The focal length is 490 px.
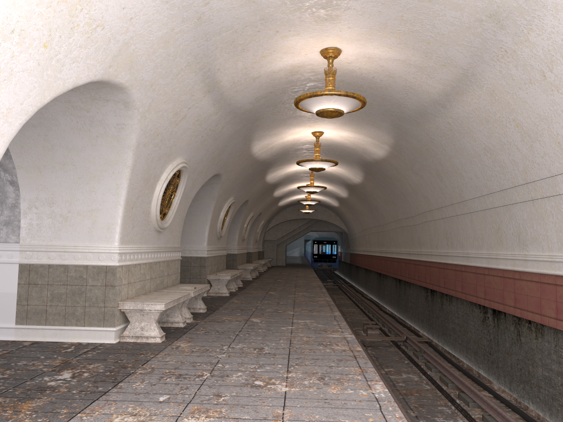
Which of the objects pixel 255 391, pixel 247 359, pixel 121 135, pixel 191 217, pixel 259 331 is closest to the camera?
pixel 255 391

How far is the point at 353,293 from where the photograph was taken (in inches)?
917

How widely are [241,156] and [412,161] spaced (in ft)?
12.6

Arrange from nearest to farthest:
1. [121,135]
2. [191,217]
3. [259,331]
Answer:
[121,135] → [259,331] → [191,217]

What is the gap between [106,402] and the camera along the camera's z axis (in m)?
3.85

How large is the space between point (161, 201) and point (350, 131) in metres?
5.18

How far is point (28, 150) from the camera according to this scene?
6.04 meters

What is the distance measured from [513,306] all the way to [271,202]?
16.1 metres

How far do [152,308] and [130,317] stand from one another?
0.34m

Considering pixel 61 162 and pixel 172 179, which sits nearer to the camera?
pixel 61 162

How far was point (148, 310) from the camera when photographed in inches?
247

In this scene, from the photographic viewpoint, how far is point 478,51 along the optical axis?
560cm

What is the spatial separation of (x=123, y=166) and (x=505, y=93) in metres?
4.77

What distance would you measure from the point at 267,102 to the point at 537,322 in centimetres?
548

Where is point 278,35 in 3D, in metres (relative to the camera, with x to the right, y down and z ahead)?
(-0.04, -2.20, 6.13)

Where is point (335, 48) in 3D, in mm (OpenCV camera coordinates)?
(738, -2235, 6708)

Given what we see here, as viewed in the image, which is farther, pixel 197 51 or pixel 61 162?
pixel 61 162

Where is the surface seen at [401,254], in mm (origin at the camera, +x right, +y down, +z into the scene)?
(3815, 1395, 15556)

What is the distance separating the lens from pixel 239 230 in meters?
18.4

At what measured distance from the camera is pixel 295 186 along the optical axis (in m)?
21.5

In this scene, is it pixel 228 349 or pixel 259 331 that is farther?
pixel 259 331

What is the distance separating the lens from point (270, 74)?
7.36 metres

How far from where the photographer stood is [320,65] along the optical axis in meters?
7.35
